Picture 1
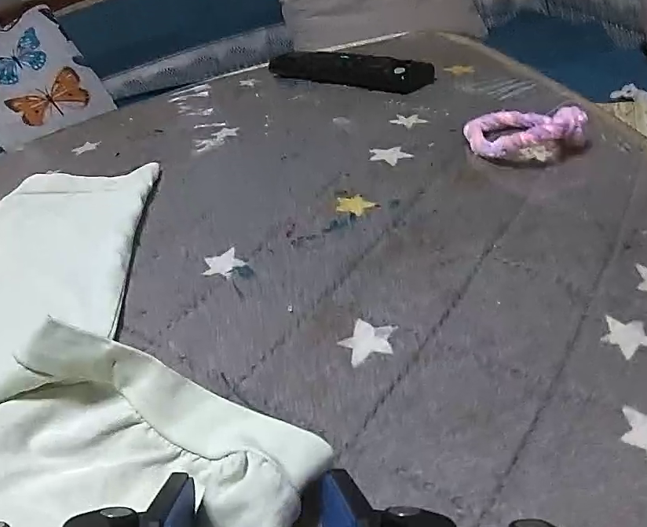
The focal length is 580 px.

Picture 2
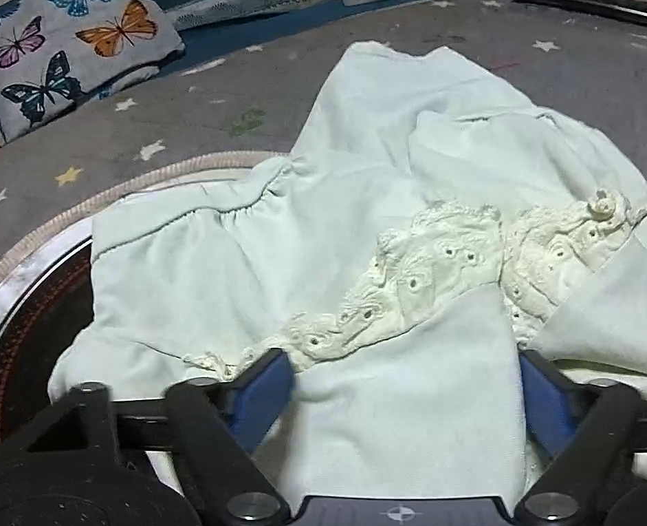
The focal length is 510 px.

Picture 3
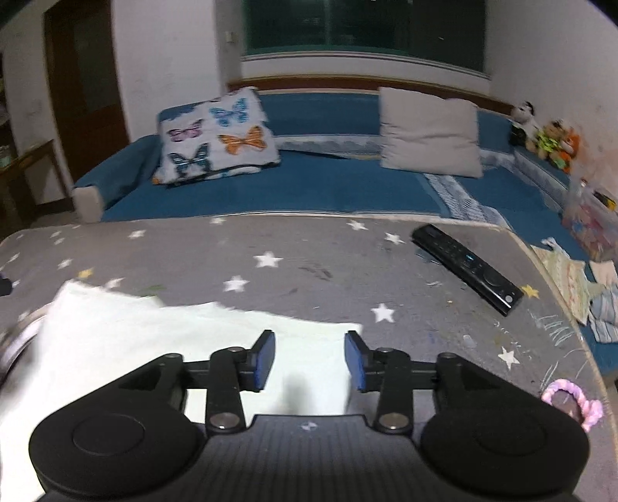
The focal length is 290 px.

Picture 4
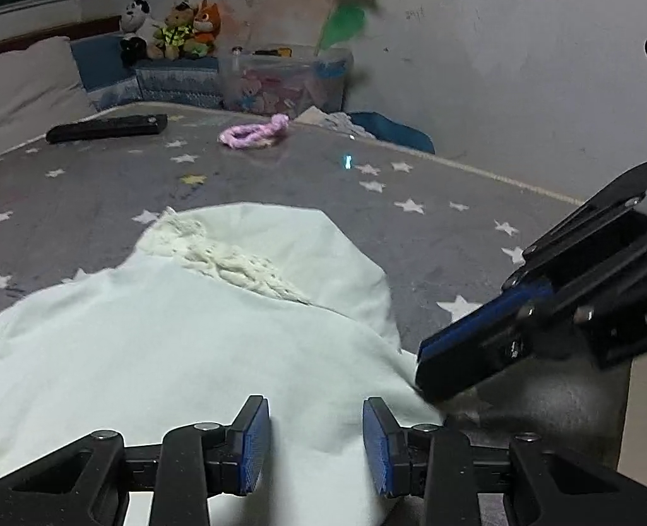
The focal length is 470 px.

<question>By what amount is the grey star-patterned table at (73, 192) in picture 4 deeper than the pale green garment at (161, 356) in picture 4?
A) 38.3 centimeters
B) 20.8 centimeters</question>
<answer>B</answer>
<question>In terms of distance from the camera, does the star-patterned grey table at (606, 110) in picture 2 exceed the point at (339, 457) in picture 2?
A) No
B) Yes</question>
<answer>B</answer>
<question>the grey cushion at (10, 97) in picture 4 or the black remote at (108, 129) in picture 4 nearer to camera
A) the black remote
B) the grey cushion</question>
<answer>A</answer>
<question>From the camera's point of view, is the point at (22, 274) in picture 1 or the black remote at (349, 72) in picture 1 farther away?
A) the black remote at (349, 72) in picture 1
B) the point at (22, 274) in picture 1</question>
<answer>A</answer>
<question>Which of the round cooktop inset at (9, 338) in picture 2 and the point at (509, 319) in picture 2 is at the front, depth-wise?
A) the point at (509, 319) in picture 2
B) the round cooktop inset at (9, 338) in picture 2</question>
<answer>A</answer>
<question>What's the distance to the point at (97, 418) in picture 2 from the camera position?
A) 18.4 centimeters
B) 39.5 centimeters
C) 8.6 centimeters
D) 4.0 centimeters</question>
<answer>C</answer>
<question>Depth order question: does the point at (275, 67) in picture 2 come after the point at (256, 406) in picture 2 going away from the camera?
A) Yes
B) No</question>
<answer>A</answer>
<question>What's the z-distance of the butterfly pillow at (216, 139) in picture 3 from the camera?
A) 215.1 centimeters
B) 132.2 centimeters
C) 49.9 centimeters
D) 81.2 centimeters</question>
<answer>B</answer>
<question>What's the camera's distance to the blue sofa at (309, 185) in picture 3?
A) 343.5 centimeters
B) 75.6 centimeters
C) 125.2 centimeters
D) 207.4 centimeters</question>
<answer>C</answer>
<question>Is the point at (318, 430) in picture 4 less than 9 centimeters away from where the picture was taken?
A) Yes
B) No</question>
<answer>B</answer>
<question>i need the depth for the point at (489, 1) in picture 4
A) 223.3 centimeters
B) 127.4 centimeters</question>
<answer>B</answer>
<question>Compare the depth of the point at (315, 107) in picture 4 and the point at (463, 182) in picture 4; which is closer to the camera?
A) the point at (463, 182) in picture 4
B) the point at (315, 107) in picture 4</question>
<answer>A</answer>
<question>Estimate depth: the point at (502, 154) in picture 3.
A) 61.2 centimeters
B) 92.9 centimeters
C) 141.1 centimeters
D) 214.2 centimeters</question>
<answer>C</answer>
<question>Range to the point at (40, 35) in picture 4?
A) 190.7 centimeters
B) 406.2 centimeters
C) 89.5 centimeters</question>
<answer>A</answer>
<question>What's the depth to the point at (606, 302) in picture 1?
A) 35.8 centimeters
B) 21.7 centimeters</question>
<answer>B</answer>
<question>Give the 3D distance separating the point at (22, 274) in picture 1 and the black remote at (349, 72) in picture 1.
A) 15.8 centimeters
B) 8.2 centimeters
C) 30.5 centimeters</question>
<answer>C</answer>
